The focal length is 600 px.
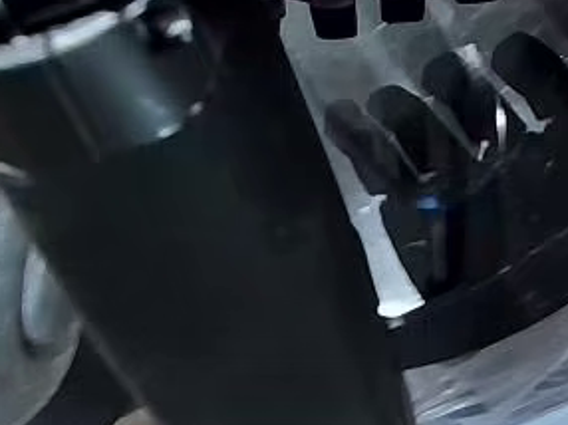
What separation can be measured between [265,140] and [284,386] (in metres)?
0.034

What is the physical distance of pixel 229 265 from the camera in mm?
69

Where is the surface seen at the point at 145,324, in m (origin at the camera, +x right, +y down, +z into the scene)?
(-0.016, 0.013, 0.073)

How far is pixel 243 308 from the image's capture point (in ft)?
0.238

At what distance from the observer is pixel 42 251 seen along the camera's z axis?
71 millimetres

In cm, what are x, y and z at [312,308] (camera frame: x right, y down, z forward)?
(0.4, 1.2, 7.5)

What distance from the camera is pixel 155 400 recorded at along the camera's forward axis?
0.082 metres

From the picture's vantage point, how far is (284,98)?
0.068 m

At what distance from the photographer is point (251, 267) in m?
0.069

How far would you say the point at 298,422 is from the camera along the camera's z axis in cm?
8.3

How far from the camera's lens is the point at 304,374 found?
0.079 meters

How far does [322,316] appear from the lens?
0.250ft

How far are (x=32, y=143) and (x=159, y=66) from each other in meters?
0.015

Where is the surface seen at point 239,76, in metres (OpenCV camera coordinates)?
(-0.004, -0.014, 0.062)

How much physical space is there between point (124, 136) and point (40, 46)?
0.034ft
